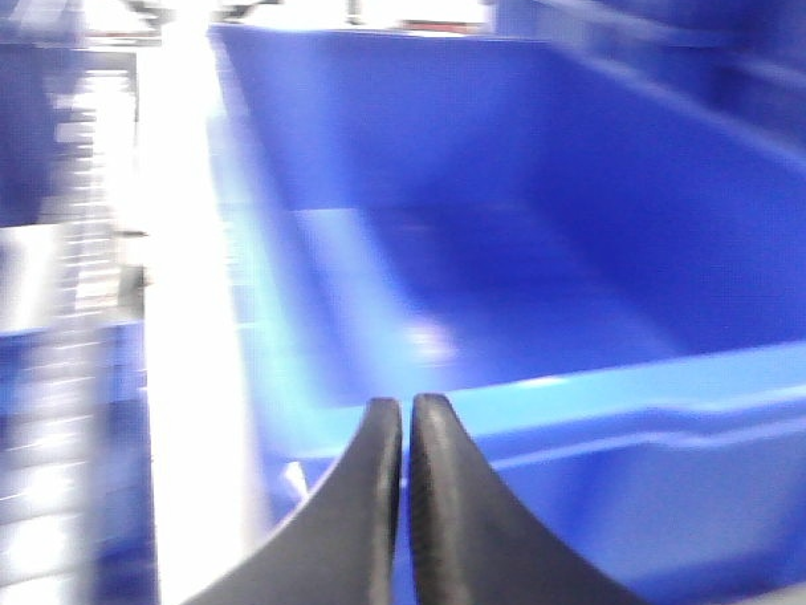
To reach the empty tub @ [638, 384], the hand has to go right.
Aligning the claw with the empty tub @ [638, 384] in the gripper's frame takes 2.6 in right and 1.1 in down.
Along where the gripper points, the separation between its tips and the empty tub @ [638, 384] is 2.5 in.
